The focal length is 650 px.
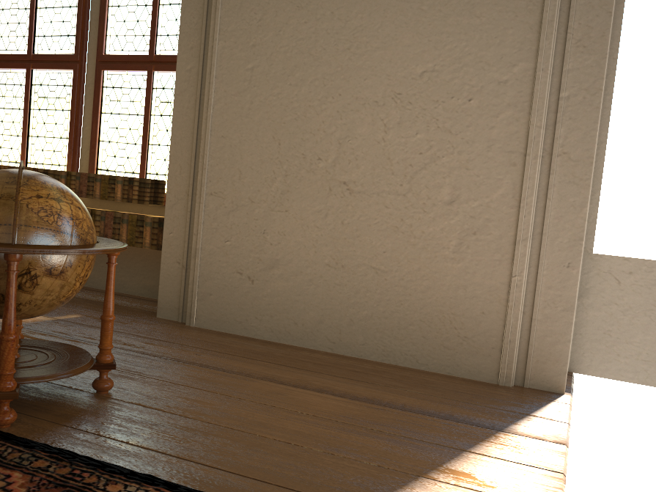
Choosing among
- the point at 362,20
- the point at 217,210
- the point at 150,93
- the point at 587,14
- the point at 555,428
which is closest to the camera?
the point at 555,428

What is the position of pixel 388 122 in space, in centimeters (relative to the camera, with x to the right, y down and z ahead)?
(53, -108, 572)

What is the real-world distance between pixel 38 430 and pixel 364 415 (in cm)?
198

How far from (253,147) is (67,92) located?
3477 mm

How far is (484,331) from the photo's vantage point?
546 cm

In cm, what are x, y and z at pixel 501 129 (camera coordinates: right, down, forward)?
(143, -96, 537)

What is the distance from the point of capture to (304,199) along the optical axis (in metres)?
6.03

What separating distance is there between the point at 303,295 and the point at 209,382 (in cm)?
162

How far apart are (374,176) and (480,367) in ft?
6.17

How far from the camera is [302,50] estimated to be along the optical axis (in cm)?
600

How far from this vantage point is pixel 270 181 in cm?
616

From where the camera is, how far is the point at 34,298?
3671mm

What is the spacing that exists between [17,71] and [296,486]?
24.9ft

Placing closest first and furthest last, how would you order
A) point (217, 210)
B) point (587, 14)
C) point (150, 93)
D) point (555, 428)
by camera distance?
point (555, 428) → point (587, 14) → point (217, 210) → point (150, 93)

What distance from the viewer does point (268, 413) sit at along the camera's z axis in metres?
4.14

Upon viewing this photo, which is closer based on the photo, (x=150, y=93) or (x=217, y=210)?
(x=217, y=210)

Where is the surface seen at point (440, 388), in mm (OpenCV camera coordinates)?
(884, 1122, 5133)

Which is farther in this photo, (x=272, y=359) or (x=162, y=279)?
(x=162, y=279)

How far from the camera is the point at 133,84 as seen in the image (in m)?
7.90

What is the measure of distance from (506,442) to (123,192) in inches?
197

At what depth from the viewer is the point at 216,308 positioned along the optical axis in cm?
641

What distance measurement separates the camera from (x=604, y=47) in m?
5.15
